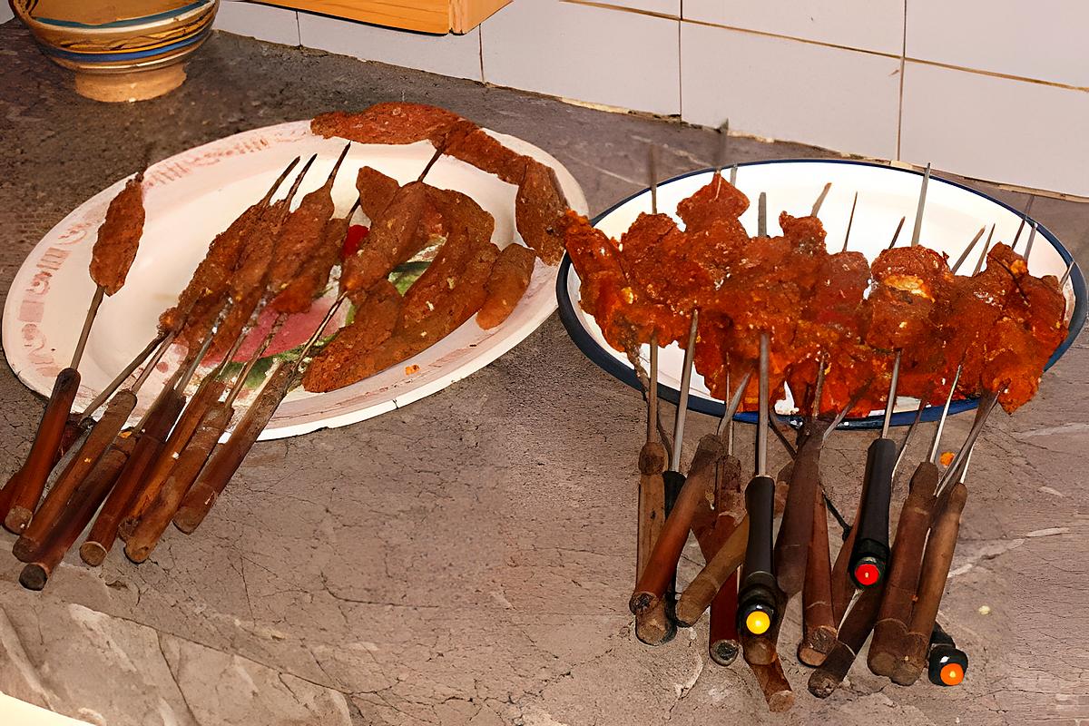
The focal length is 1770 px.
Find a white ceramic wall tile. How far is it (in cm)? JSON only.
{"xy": [789, 91], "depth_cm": 133.5}
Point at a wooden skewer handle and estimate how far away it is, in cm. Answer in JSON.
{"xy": [903, 573], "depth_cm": 87.3}
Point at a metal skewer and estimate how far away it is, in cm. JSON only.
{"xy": [759, 529], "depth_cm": 86.6}
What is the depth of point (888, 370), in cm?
101.0
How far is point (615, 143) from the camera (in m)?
1.360
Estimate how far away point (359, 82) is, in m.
1.484
